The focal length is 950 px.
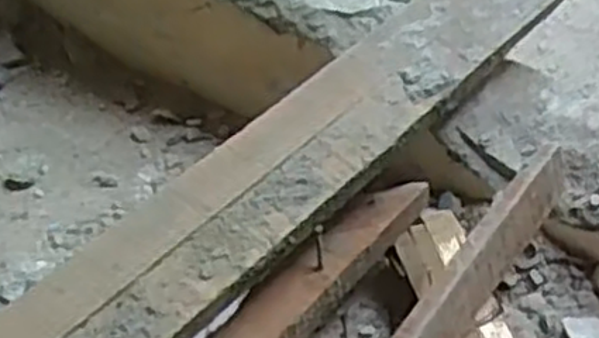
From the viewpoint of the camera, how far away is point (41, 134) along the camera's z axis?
103.7cm

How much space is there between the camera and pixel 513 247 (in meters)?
0.819

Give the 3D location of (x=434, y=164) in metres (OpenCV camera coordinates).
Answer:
(0.131, -0.005, 0.918)

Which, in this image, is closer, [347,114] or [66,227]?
[347,114]

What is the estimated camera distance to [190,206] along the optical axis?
76.2 cm

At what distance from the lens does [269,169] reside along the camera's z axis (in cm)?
78.9

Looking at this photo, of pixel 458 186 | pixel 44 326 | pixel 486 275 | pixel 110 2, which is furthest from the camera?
pixel 110 2

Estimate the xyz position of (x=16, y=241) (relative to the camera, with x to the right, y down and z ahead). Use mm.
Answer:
(-276, 70, 925)

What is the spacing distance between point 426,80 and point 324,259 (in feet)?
0.624

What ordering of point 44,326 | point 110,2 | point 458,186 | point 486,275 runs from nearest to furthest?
point 44,326
point 486,275
point 458,186
point 110,2

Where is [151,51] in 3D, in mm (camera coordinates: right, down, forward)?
(-170, -135, 1080)

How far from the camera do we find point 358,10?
3.068ft

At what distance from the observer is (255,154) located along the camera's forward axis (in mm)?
797

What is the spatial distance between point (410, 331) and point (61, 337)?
25.8 cm

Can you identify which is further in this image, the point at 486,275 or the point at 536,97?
the point at 536,97

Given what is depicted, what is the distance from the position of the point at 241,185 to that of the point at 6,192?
321mm

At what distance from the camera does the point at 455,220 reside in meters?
0.870

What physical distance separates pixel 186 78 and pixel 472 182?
1.155 ft

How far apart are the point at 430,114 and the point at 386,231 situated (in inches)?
4.41

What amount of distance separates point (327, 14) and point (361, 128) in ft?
0.543

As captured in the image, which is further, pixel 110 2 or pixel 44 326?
pixel 110 2

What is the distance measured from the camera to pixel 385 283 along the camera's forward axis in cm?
88.4

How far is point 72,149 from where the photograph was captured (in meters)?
1.018
